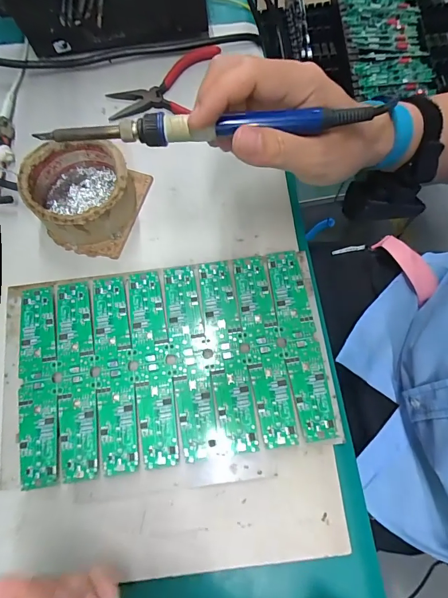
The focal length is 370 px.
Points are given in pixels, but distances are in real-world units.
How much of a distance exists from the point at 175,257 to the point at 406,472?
1.222 feet

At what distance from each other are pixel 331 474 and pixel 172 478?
117 millimetres

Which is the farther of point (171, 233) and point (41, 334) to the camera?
point (171, 233)

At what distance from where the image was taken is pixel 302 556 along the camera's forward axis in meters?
0.256

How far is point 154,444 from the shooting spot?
271 millimetres

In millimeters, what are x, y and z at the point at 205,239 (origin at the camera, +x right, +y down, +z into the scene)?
(-16, -52, 328)

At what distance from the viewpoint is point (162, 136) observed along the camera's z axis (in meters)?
0.236

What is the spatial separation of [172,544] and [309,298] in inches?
8.11

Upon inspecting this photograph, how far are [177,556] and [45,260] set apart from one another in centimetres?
25.5

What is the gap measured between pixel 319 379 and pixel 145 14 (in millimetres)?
366

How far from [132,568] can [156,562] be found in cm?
1.7

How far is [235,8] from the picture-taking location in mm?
410

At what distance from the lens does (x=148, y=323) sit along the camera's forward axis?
297 millimetres

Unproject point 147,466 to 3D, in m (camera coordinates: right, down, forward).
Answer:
(-0.055, 0.120, 0.268)

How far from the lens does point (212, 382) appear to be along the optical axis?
28.4cm

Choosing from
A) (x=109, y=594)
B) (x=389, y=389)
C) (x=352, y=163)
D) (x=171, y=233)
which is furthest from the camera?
(x=389, y=389)

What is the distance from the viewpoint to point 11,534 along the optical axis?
26.1 cm

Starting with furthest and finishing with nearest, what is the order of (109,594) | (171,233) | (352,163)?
(171,233) > (352,163) > (109,594)

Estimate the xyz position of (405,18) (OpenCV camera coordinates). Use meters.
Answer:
(0.303, -0.467, 0.622)

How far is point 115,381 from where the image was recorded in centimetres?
28.4

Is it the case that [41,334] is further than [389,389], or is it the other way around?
[389,389]

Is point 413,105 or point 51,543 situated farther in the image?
point 413,105

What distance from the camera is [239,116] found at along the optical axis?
0.231 metres
